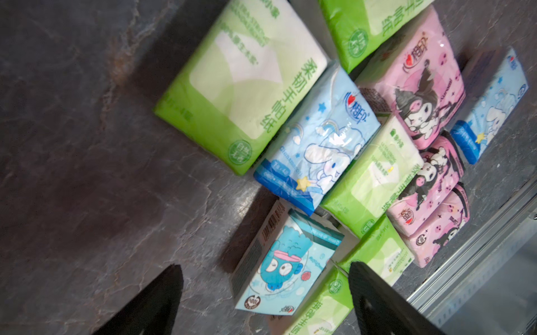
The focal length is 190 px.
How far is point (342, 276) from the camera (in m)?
0.149
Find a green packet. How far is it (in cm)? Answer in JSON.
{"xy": [256, 64], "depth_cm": 8.4}
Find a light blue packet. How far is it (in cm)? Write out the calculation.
Pixel: (332, 124)
Edges: (278, 195), (358, 90)
Apparent size = sqrt((358 - 278)^2 + (195 - 90)^2) = 132 px
Physical size: about 7.2 cm
Distance from the camera = focal length * physical size / apparent size = 190 * 7.2 / 132 = 10.4 cm
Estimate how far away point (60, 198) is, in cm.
9.9
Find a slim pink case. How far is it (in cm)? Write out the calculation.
Pixel: (450, 217)
Edges: (412, 252), (467, 200)
Apparent size = sqrt((467 - 412)^2 + (252 - 200)^2) = 76 px
Physical size: about 7.0 cm
Distance from the camera = focal length * physical size / apparent size = 190 * 7.0 / 76 = 17.5 cm
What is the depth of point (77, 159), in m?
0.097
